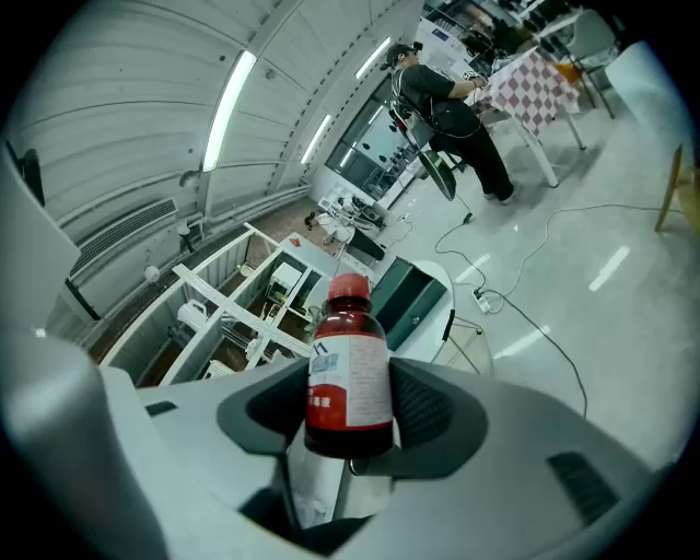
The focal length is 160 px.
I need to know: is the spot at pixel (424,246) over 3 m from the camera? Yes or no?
No.

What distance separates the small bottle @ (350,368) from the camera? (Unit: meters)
About 0.07 m.

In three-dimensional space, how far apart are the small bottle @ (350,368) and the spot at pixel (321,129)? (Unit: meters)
About 3.96 m.

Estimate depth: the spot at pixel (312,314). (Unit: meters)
About 1.44 m.

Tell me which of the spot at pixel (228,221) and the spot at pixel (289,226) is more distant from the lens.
The spot at pixel (289,226).

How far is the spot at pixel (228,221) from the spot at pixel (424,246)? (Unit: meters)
About 2.80 m.

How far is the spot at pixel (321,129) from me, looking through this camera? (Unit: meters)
About 2.64 m.

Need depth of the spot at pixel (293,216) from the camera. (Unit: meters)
About 3.65 m.

